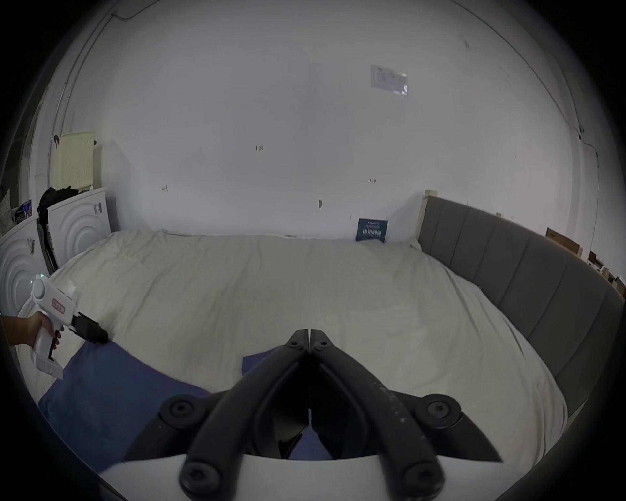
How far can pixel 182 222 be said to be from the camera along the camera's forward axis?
0.97 metres

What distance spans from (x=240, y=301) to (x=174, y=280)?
0.858 feet

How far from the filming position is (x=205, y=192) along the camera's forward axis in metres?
0.92

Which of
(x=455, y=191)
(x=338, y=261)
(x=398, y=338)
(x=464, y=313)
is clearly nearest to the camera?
(x=398, y=338)

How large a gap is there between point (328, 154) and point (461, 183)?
2.969 ft

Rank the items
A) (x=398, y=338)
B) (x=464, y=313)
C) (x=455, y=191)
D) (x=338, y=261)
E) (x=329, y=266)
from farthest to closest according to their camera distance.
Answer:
(x=455, y=191)
(x=338, y=261)
(x=329, y=266)
(x=464, y=313)
(x=398, y=338)

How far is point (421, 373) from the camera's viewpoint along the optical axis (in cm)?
27.1

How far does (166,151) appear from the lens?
0.80 metres

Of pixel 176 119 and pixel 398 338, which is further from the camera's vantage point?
pixel 176 119

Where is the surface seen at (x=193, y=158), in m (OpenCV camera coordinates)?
(-0.686, -0.531, 0.836)

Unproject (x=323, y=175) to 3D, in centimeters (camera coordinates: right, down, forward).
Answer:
(5.4, -39.5, 91.4)

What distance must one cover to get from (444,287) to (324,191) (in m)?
0.72

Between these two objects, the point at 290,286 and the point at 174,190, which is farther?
the point at 174,190

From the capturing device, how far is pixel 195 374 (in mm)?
240

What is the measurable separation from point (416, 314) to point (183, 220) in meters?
1.27

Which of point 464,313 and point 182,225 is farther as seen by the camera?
point 182,225

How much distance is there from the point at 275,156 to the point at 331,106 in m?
0.40

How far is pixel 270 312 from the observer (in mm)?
425

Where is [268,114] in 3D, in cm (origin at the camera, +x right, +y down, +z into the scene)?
(-23.2, -70.8, 77.6)

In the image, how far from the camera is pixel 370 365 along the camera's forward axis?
0.30 metres

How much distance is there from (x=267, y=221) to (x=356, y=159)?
1.947ft

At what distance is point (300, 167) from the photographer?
35.23 inches

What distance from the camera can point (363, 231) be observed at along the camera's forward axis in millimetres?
1035
